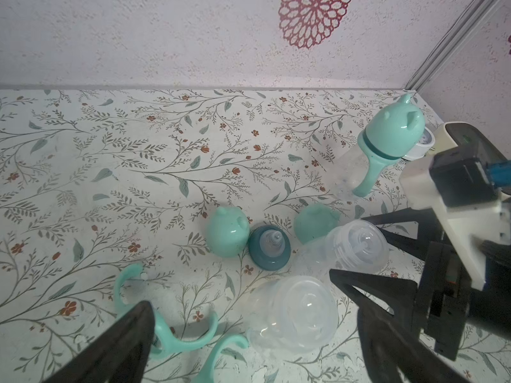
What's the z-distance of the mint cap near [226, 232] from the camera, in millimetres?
287 millimetres.
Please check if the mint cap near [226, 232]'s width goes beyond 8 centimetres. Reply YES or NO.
NO.
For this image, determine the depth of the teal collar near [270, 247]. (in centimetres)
It's about 30.7 centimetres away.
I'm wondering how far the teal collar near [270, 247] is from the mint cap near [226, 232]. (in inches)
Just about 2.6 inches.
